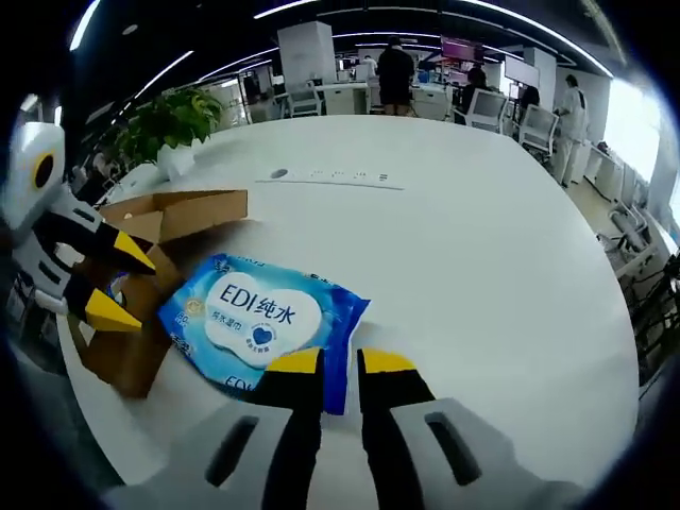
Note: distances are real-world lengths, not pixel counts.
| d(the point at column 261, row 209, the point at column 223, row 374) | 26.6 cm. |
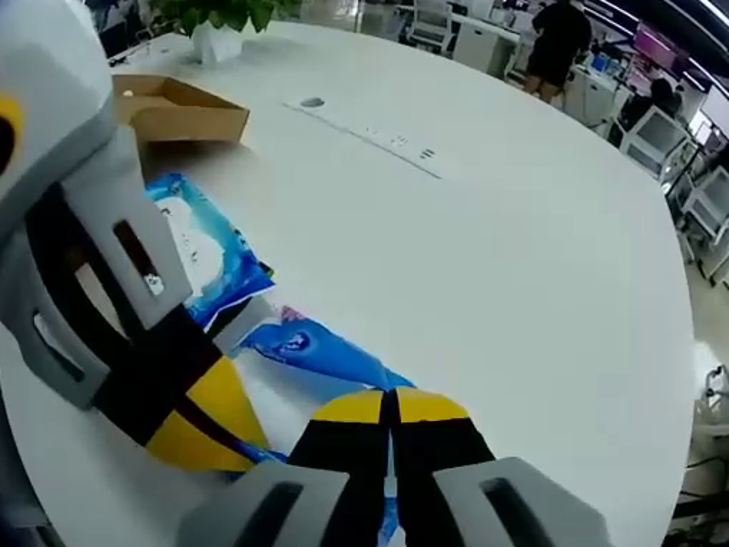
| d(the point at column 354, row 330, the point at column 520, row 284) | 15.8 cm. |
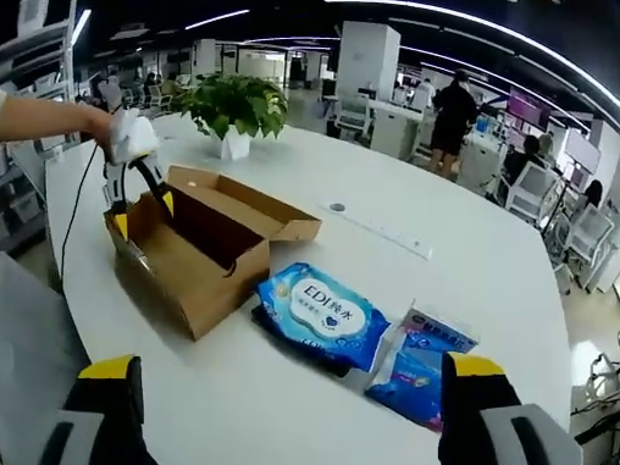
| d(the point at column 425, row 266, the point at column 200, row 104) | 76.9 cm. |
